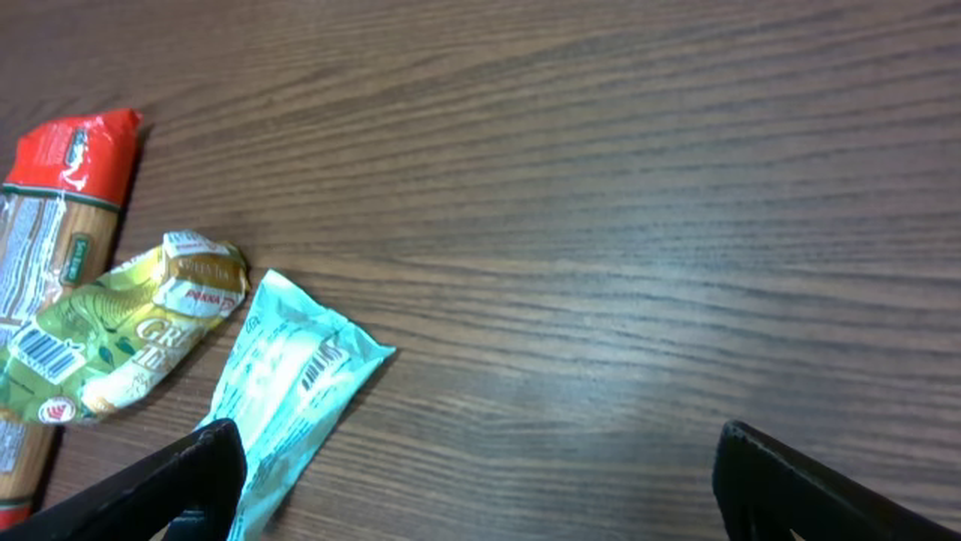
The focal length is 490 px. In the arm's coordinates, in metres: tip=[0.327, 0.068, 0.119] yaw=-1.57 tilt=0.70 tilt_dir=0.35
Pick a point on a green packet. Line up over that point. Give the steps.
Green packet: at (105, 338)
Spot straight below the gripper: (557, 410)
Gap right in the picture ≈ -0.227 m
Gap up in the picture ≈ 0.031 m
Picture right, in the arm's axes = (cos(yaw), sin(yaw)) = (cos(-1.57), sin(-1.57)) = (0.001, -1.000)
Picture up, in the arm's axes = (-sin(yaw), cos(yaw)) = (1.000, 0.001)
Move = gap right * picture right + gap up * picture up = -0.227 * (0.001, -1.000) + 0.031 * (1.000, 0.001) = (0.031, 0.227) m
New position = tip + move = (0.327, 0.068) + (0.031, 0.227) = (0.358, 0.295) m
Distance to move = sqrt(0.031^2 + 0.227^2) = 0.229 m
Lined up before moving (within 0.02 m)? 0.229 >= 0.02, so no
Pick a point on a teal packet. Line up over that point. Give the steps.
Teal packet: at (293, 376)
Spot straight below the gripper: (557, 410)
Gap right in the picture ≈ -0.123 m
Gap up in the picture ≈ 0.013 m
Picture right, in the arm's axes = (cos(yaw), sin(yaw)) = (cos(-1.57), sin(-1.57)) = (0.001, -1.000)
Picture up, in the arm's axes = (-sin(yaw), cos(yaw)) = (1.000, 0.001)
Move = gap right * picture right + gap up * picture up = -0.123 * (0.001, -1.000) + 0.013 * (1.000, 0.001) = (0.013, 0.123) m
New position = tip + move = (0.327, 0.068) + (0.013, 0.123) = (0.340, 0.191) m
Distance to move = sqrt(0.013^2 + 0.123^2) = 0.124 m
Lined up before moving (within 0.02 m)? 0.124 >= 0.02, so no
